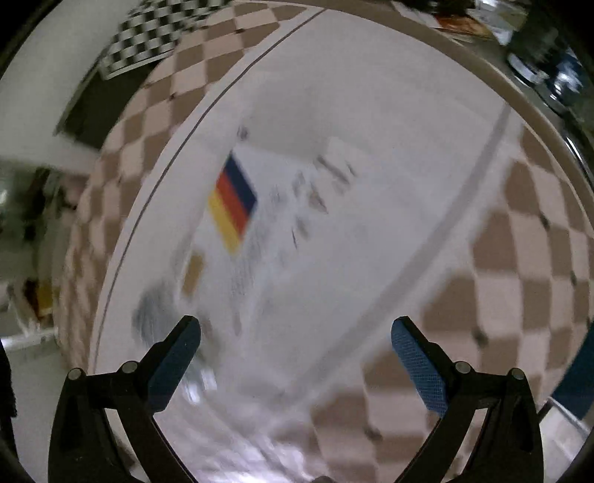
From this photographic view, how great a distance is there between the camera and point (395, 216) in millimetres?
169

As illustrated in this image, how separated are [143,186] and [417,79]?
33.7 centimetres

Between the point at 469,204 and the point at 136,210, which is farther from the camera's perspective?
the point at 136,210

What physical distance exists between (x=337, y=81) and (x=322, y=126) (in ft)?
0.191

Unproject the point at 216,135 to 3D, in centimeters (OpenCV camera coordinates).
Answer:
(-8.1, -12.0, 20.5)

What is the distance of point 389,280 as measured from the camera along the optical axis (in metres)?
0.169

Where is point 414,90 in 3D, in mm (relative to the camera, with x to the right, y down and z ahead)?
(119, -160, 163)

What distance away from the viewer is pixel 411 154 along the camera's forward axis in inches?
6.51

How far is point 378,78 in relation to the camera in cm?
16.9

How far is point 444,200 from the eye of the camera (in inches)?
6.26

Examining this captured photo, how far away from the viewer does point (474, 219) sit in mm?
152

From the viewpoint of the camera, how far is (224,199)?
20.1 cm

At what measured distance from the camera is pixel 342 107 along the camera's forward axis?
177mm

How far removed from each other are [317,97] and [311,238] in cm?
13.6

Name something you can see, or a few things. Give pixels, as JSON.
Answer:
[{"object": "flat white leaflet", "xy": [279, 206]}]

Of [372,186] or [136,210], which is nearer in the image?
[372,186]

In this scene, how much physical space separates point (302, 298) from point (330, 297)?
23mm
